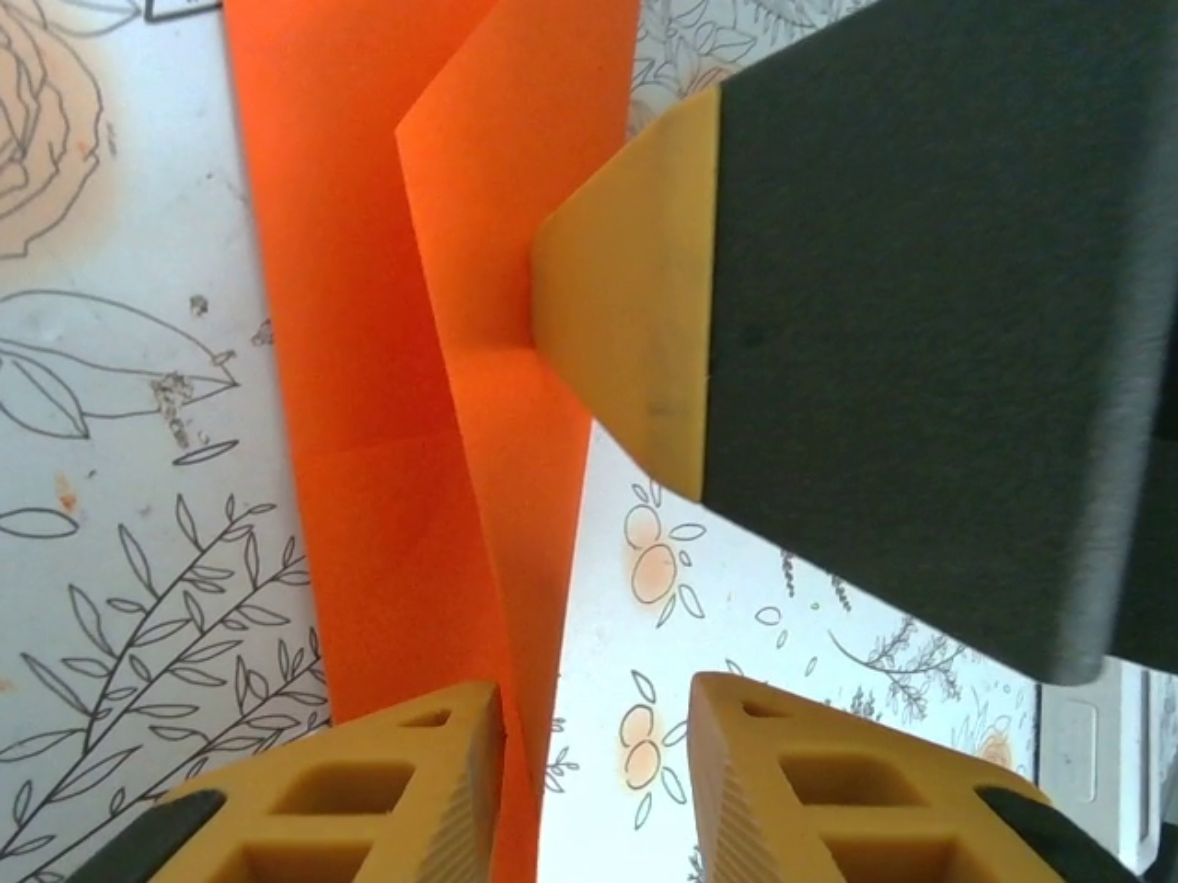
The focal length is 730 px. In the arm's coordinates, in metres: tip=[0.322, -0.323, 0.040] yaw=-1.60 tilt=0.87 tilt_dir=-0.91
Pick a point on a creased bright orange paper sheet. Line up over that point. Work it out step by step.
Creased bright orange paper sheet: pixel (438, 510)
Spot straight below the gripper: (472, 671)
Offset right in the picture ≈ -0.006 m
Offset up in the picture ≈ 0.026 m
Picture right, in the arm's axes = (cos(yaw), sin(yaw)) = (cos(-1.60), sin(-1.60)) = (-0.029, -1.000)
Picture up, in the arm's axes = (-sin(yaw), cos(yaw)) = (1.000, -0.029)
Move = offset right * picture right + offset up * picture up = -0.006 * (-0.029, -1.000) + 0.026 * (1.000, -0.029) = (0.026, 0.005) m
Target = tip + move = (0.322, -0.323) + (0.026, 0.005) = (0.348, -0.318) m
Distance to move = sqrt(0.026^2 + 0.005^2) = 0.026 m
Already lined up (within 0.02 m)? 0.026 >= 0.02, so no
